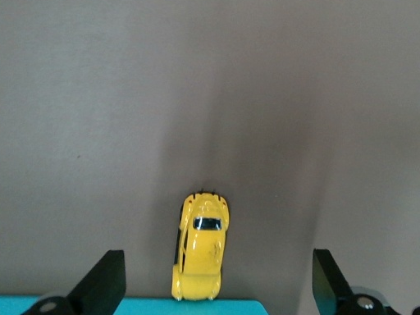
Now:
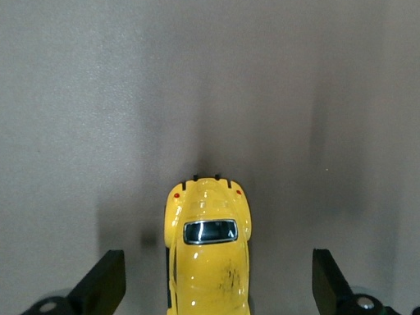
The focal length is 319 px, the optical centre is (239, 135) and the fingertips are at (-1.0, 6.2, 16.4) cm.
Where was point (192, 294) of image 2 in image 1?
[192, 258]
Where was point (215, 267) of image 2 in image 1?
[206, 243]
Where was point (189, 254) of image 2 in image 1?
[193, 234]
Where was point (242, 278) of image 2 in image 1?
[220, 251]
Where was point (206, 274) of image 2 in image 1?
[201, 247]
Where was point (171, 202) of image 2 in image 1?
[186, 204]
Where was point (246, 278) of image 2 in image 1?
[223, 249]
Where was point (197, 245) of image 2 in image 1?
[197, 230]
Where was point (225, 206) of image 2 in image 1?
[216, 210]
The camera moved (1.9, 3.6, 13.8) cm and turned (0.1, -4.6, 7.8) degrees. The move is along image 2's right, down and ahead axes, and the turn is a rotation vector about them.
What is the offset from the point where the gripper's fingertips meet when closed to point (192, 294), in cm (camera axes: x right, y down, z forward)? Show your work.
Same point in image 1: (192, 258)
Lens distortion: small
With the camera's turn undone = (192, 258) rotated by (-0.1, 4.6, -7.8) degrees = (235, 261)
Parallax in x = 235 - 192 = 43 px
Pixels from centre = 235 - 239 = -4 px
Depth = (focal length * move right - pixels from centre * move ahead) / parallax = (319 * 1.9 - (-4) * 13.8) / 43 = (606.1 - (-55.2)) / 43 = 661.3 / 43 = 15.4 cm
Right of the camera = (x - centre x) * depth / focal length = (192 - 239) * 15.4 / 319 = -2.3 cm
Down from the camera = (y - centre y) * depth / focal length = (294 - 135) * 15.4 / 319 = 7.7 cm
Offset = (right, down, depth) - fingertips = (-2.3, 7.7, 15.4) - (-1.0, 6.2, 16.4) = (-1.3, 1.5, -1.0) cm
Would closing now pinch that exact spot? maybe
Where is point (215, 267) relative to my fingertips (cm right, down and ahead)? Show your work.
Same point in image 1: (206, 243)
Lens distortion: small
With the camera's turn undone = (206, 243) rotated by (-0.1, 4.6, -7.8) degrees = (247, 245)
Parallax in x = 247 - 215 = 32 px
Pixels from centre = 247 - 239 = 8 px
Depth = (focal length * move right - pixels from centre * move ahead) / parallax = (319 * 1.9 - 8 * 13.8) / 32 = (606.1 - 110.4) / 32 = 495.7 / 32 = 15.5 cm
Right of the camera = (x - centre x) * depth / focal length = (215 - 239) * 15.5 / 319 = -1.2 cm
Down from the camera = (y - centre y) * depth / focal length = (267 - 135) * 15.5 / 319 = 6.4 cm
Offset = (right, down, depth) - fingertips = (-1.2, 6.4, 15.5) - (-1.0, 6.2, 16.4) = (-0.2, 0.2, -0.9) cm
Would closing now pinch that exact spot? yes
